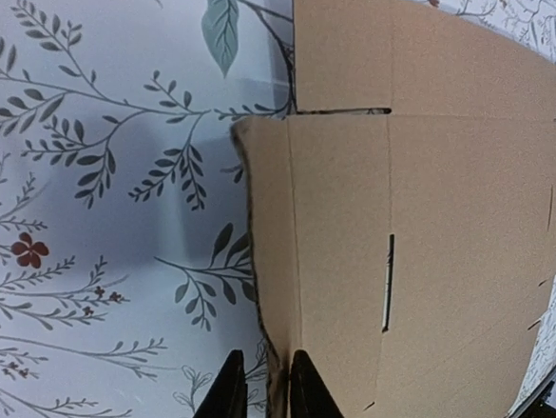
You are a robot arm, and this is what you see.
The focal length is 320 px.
1. Which has the lower depth value, the spot at pixel (x=140, y=1) or the spot at pixel (x=437, y=63)?
the spot at pixel (x=140, y=1)
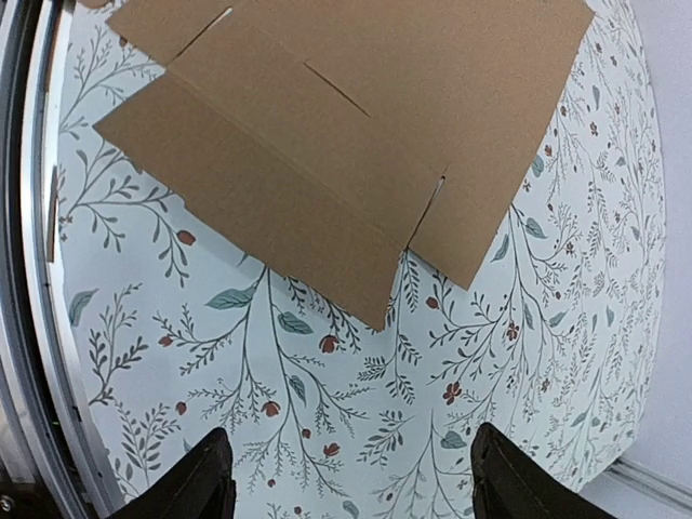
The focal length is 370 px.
2. Which has the lower depth value, the spot at pixel (x=296, y=318) or the spot at pixel (x=464, y=164)?
the spot at pixel (x=296, y=318)
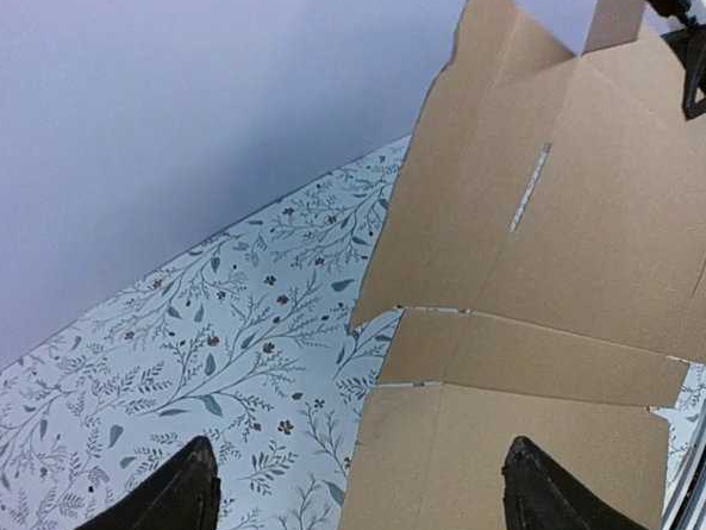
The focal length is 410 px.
3. Which has the lower depth value, the spot at pixel (x=98, y=164) or the spot at pixel (x=305, y=195)?
the spot at pixel (x=98, y=164)
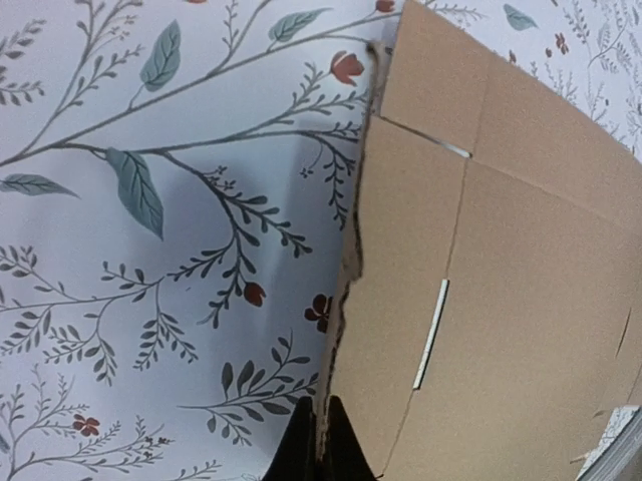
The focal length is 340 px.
4. Which has the lower depth value, the spot at pixel (x=32, y=117) or the spot at pixel (x=490, y=105)?
the spot at pixel (x=32, y=117)
